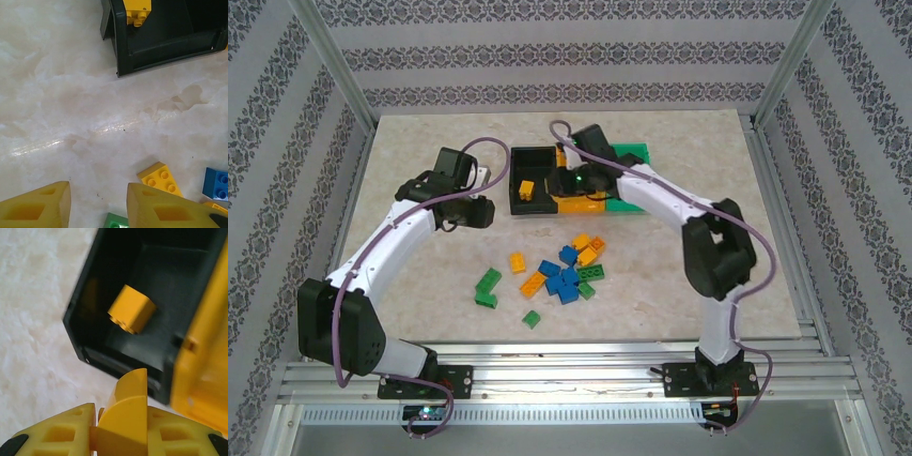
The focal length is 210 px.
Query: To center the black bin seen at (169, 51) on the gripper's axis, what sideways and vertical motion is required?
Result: Right by 0.070 m; up by 0.039 m.
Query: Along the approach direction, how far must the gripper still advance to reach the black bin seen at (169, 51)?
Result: 0.147 m.
